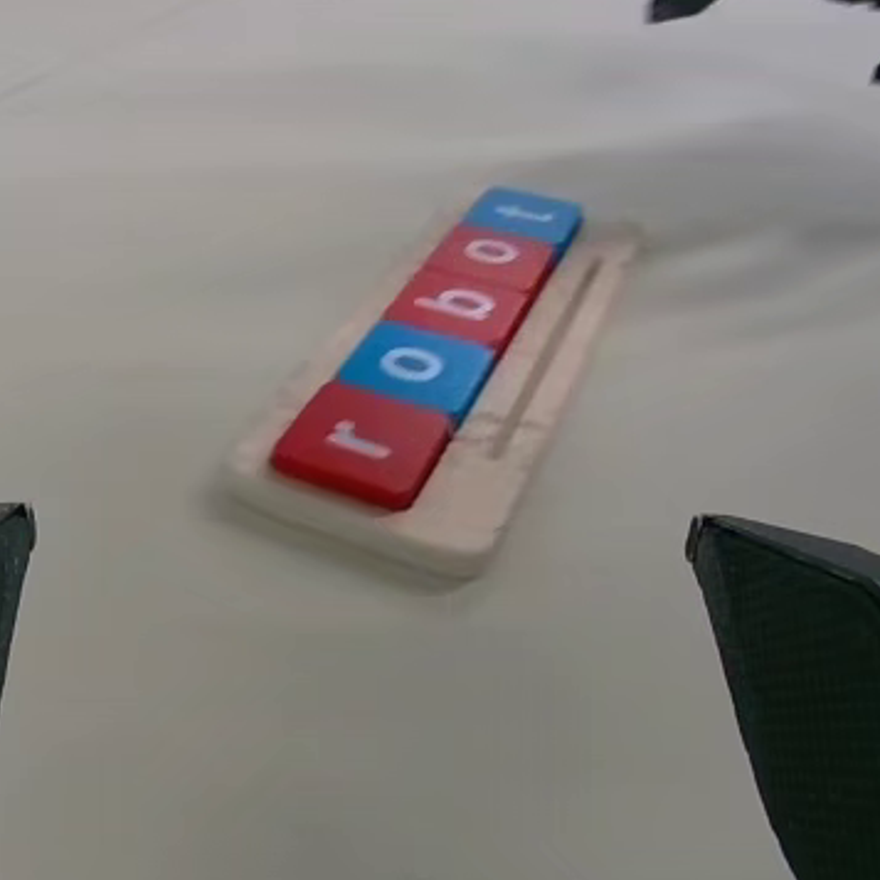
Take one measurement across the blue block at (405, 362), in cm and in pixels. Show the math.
Physical size: about 3.2 cm
Endpoints: (358, 346), (479, 388)
Size in pixels = sqrt((479 - 358)^2 + (388 - 346)^2) = 128 px
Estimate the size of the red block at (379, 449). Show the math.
Physical size: about 3.2 cm
Endpoints: (293, 422), (431, 466)
Size in pixels = sqrt((431 - 293)^2 + (466 - 422)^2) = 145 px
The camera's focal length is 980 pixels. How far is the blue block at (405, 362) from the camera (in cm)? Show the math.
Distance from the camera = focal length * physical size / size in pixels = 980 * 3.2 / 128 = 24.5 cm
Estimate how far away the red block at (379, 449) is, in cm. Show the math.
Distance from the camera = focal length * physical size / size in pixels = 980 * 3.2 / 145 = 21.6 cm
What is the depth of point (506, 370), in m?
0.25
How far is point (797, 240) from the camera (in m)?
0.32
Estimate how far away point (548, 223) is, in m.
0.30
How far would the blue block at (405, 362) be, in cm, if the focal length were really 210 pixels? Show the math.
Distance from the camera = focal length * physical size / size in pixels = 210 * 3.2 / 128 = 5.2 cm
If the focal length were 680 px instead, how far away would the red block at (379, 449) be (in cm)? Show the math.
Distance from the camera = focal length * physical size / size in pixels = 680 * 3.2 / 145 = 15.0 cm
